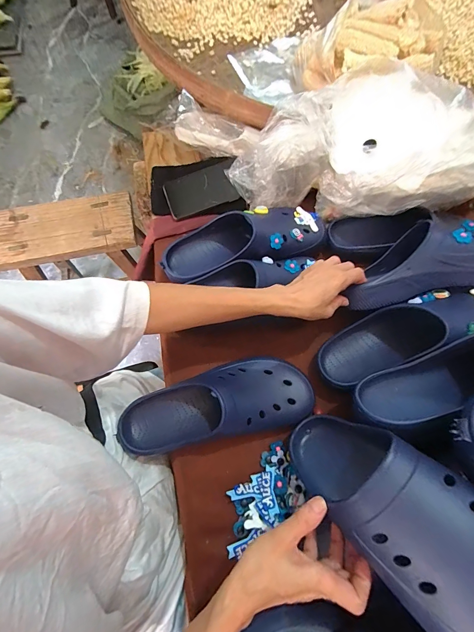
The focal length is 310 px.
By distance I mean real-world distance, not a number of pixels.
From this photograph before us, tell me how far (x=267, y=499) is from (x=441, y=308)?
36.9cm

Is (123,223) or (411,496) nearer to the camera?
(411,496)

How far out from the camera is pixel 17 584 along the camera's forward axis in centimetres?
18.8

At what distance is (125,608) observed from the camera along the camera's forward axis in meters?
0.38

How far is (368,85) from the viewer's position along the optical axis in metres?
0.46

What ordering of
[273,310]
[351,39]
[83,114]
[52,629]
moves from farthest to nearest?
1. [83,114]
2. [351,39]
3. [273,310]
4. [52,629]

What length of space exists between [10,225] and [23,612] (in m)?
0.85

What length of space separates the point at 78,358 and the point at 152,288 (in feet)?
0.38

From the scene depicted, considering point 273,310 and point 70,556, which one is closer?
point 70,556

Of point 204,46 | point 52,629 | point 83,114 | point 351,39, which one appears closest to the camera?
point 52,629

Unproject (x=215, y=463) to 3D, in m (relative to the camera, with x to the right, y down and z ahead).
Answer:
(-0.031, 0.219, 0.456)

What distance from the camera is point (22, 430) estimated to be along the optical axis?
0.23 m

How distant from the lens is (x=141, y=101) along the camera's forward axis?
1.43 m

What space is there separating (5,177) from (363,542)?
6.571ft

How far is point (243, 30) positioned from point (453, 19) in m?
0.53

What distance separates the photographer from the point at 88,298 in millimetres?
323

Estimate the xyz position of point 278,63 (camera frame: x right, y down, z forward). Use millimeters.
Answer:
(99, -610, 742)

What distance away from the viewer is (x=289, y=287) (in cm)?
42.1

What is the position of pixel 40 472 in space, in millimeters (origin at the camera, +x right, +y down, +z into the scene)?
(-145, 116, 227)

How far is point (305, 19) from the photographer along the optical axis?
777 mm

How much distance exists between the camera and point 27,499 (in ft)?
0.68

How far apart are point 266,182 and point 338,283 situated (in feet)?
0.81

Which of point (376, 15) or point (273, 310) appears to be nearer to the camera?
point (273, 310)
